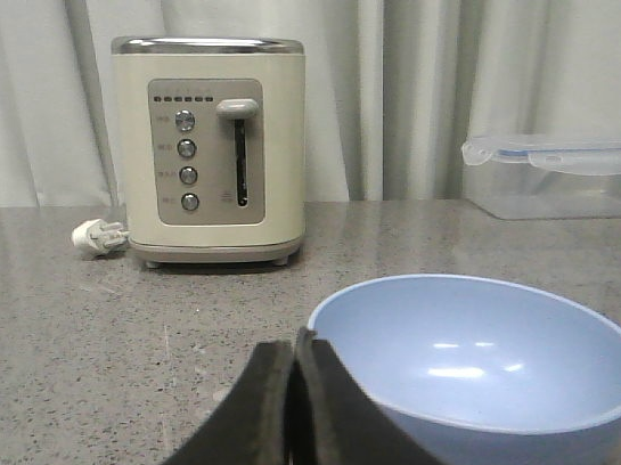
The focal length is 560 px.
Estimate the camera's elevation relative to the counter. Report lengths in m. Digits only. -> 0.166
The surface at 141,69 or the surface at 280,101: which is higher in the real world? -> surface at 141,69
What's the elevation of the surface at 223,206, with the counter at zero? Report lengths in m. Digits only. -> 0.059
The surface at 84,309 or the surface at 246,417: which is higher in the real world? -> surface at 246,417
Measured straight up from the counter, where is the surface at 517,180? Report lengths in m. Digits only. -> 0.044
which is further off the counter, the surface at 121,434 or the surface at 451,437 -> surface at 451,437
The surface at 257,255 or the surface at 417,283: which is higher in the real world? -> surface at 417,283
